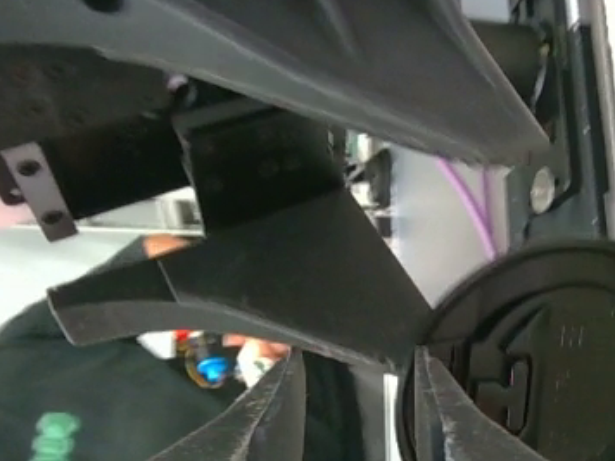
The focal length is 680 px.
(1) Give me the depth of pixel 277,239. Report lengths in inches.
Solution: Around 8.7 inches.
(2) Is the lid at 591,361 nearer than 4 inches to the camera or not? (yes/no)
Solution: No.
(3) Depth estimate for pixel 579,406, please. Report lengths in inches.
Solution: Around 6.6 inches.
